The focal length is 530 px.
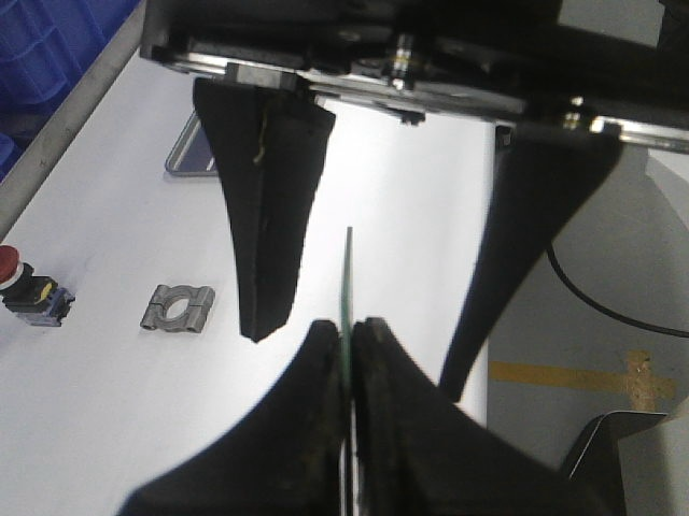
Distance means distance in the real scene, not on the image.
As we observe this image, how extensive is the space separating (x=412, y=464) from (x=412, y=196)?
40.9 centimetres

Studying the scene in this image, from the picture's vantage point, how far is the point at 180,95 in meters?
0.635

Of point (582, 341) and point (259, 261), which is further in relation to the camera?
point (582, 341)

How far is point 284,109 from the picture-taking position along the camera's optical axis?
5.55 inches

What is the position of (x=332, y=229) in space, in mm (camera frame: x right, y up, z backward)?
(-12, 6, -459)

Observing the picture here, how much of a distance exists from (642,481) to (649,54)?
79.5 centimetres

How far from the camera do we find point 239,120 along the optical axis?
0.136m

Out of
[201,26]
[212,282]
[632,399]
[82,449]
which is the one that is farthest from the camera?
[632,399]

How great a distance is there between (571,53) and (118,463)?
1.249ft

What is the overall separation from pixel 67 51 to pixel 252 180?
1.974 feet

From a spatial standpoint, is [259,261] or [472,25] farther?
[259,261]

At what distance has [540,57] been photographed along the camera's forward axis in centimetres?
11.7

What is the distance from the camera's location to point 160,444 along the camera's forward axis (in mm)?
372

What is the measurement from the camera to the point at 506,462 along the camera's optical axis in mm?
61

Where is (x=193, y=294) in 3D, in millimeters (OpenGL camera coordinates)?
(-125, -47, -436)

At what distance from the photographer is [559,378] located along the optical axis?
104.6 centimetres

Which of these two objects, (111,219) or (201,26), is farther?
(111,219)

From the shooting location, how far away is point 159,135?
595mm

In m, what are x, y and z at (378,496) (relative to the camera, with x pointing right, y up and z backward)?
(0.004, -0.035, -0.071)

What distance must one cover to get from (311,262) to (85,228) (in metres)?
0.245

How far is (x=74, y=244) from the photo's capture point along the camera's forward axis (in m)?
0.516

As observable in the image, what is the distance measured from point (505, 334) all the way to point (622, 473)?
374 mm

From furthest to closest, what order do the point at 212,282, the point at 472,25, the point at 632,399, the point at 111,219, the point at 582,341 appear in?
the point at 582,341 > the point at 632,399 > the point at 111,219 > the point at 212,282 > the point at 472,25
